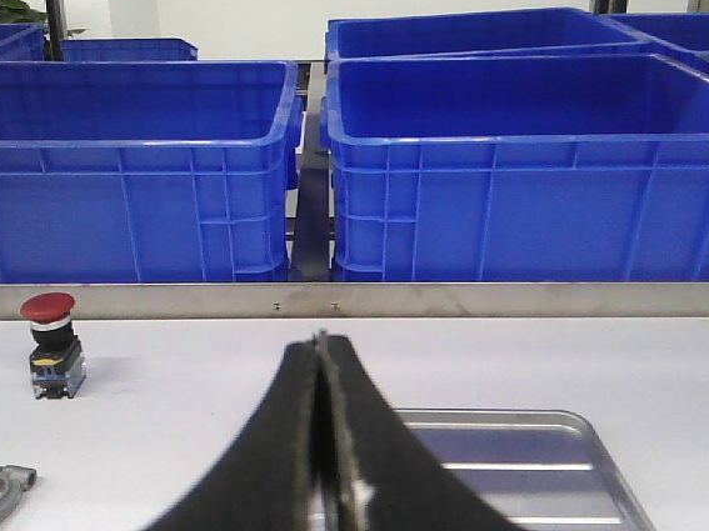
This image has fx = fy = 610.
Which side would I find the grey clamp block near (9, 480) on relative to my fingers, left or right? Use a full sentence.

In the photo, the grey clamp block near (9, 480) is found to the left of the gripper.

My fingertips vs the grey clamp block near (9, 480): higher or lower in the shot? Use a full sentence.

In the shot, the fingertips appear higher than the grey clamp block near (9, 480).

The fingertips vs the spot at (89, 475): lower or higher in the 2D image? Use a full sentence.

The fingertips are higher in the 2D image.

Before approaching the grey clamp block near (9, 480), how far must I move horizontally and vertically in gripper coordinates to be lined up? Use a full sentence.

To center the grey clamp block near (9, 480) on the tool axis, the gripper moves 18.8 cm to the left and 21.5 cm down.

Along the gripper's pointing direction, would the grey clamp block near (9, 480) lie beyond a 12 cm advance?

Yes.

